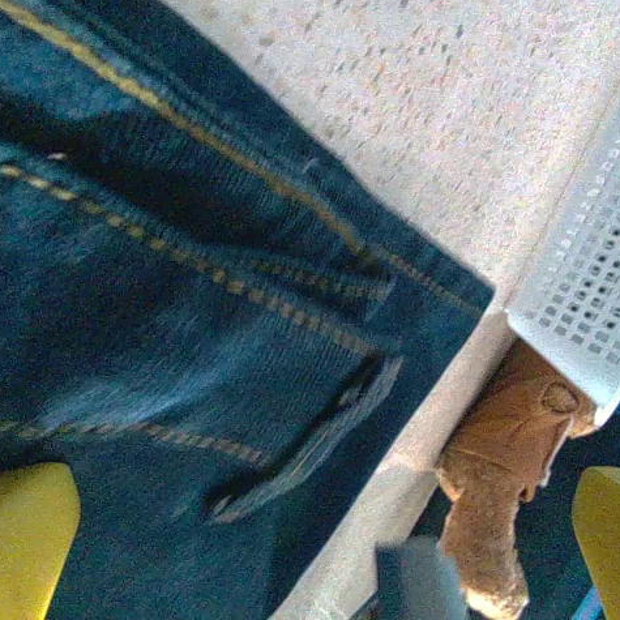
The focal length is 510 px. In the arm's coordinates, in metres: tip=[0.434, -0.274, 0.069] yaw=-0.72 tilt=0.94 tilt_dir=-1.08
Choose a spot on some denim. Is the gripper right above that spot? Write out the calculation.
Denim: pixel (155, 294)
Going straight down, the gripper lands at: (198, 399)
Offset right in the image: about 0.000 m
Offset up in the image: about 0.028 m
Image right, in the arm's axes = (cos(yaw), sin(yaw)) = (cos(-0.72), sin(-0.72)) = (0.752, -0.659)
Image up, in the arm's axes = (-sin(yaw), cos(yaw)) = (0.659, 0.752)
Move = offset right * image right + offset up * image up = 0.000 * (0.752, -0.659) + 0.028 * (0.659, 0.752) = (0.018, 0.021) m
New position = tip + move = (0.434, -0.274) + (0.018, 0.021) = (0.452, -0.253) m
Length of the move = sqrt(0.018^2 + 0.021^2) = 0.028 m
Lined up (within 0.02 m)? 0.028 >= 0.02, so no
